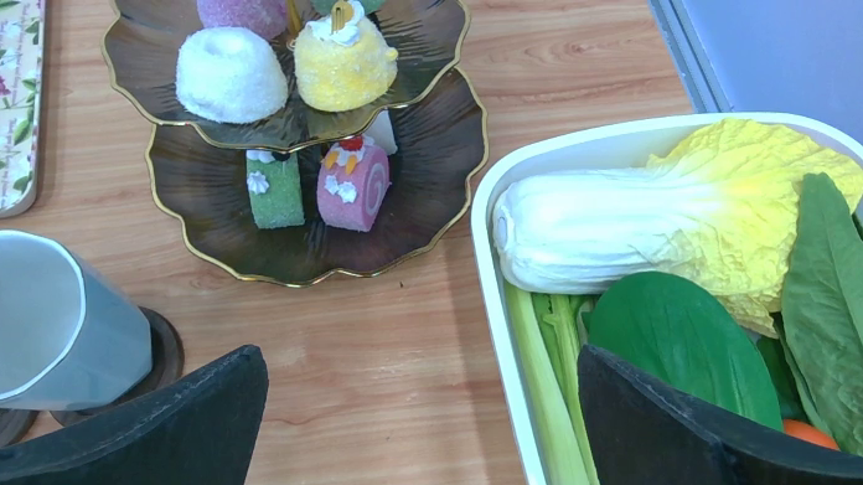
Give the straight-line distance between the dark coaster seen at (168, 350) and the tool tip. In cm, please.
26.7 centimetres.

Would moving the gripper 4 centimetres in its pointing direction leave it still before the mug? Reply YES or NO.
YES.

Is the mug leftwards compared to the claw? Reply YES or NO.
YES.

